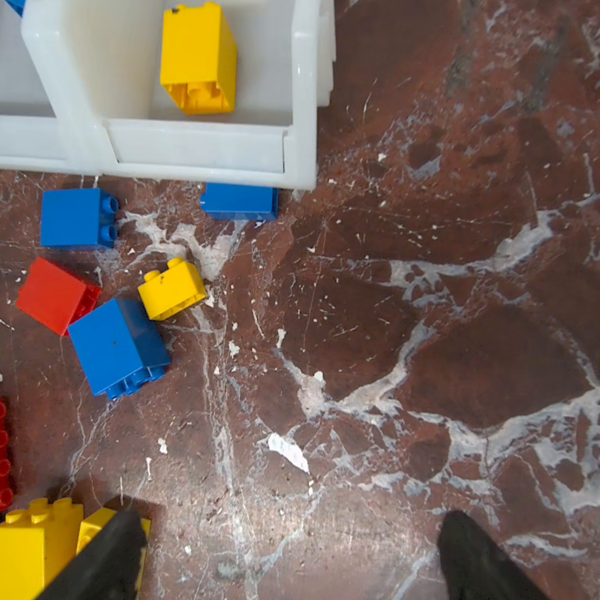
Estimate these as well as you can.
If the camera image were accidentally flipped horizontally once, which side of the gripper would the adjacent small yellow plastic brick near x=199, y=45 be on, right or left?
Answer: right
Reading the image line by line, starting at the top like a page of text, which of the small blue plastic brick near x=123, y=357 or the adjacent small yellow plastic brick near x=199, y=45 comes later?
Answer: the small blue plastic brick
